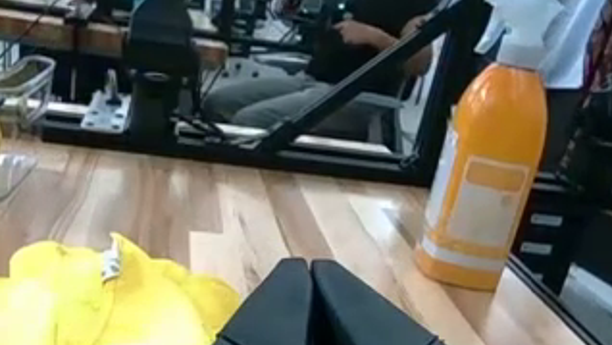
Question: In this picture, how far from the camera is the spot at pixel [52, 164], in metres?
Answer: 0.655 metres or so.

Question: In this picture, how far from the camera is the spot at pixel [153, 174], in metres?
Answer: 0.684 metres or so.

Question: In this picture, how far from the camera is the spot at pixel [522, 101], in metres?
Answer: 0.513 metres or so.

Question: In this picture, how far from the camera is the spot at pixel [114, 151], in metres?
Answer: 0.730 metres or so.

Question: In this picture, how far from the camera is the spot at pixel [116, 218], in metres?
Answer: 0.562 metres or so.

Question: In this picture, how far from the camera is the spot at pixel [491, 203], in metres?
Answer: 0.536 metres or so.

